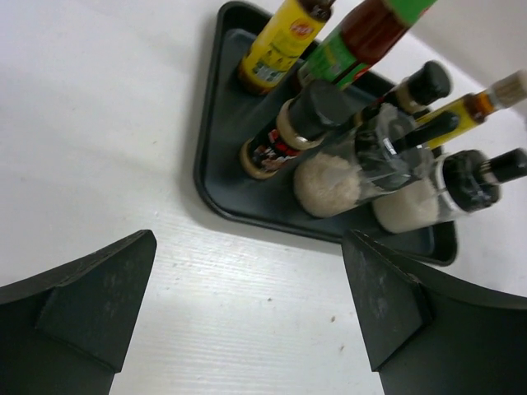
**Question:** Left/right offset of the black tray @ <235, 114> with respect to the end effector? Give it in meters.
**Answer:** left 0.017 meters

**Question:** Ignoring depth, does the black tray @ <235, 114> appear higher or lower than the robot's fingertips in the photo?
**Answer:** higher

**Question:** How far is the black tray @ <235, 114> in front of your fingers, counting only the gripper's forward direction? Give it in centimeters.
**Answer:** about 18.3 centimeters

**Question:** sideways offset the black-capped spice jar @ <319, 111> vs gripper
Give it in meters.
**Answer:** right 0.046 meters

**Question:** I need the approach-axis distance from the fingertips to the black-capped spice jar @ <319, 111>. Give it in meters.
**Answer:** about 0.101 meters

